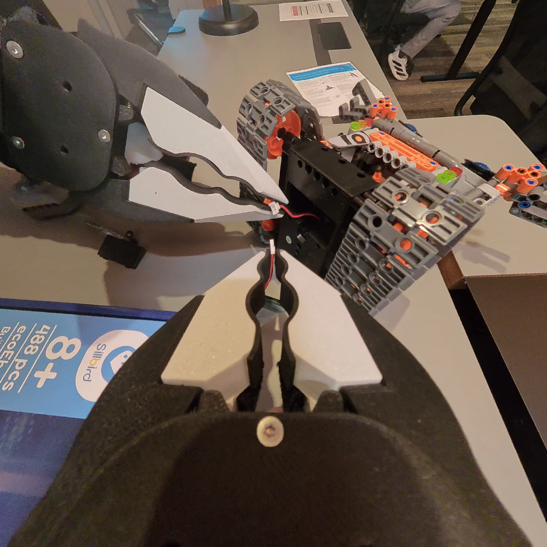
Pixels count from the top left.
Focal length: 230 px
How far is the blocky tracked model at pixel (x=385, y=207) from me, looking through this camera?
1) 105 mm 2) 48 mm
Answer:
1
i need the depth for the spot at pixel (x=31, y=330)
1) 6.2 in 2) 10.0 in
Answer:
1
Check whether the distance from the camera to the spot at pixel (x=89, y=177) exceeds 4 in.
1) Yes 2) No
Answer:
1
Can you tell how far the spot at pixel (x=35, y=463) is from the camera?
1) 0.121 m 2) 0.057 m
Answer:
1
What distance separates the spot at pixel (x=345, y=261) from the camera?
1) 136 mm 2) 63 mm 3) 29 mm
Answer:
1
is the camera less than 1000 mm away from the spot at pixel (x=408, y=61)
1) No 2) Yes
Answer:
1
